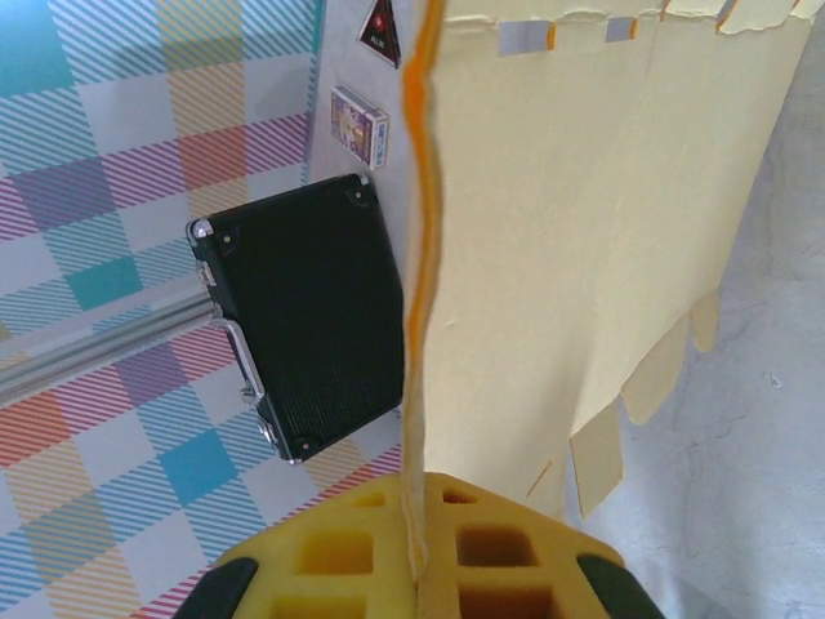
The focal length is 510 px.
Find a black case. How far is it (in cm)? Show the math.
Location: (299, 271)
Edge pixels: (275, 196), (352, 431)
Apparent size = √((352 - 275)² + (431 - 196)²) = 247 px
Real size ≈ 29.2 cm
Depth = focal length × real size / apparent size = 510 × 29.2 / 247 = 60.3 cm
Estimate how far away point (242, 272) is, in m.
0.517
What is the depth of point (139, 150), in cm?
59.6
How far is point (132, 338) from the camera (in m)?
0.819
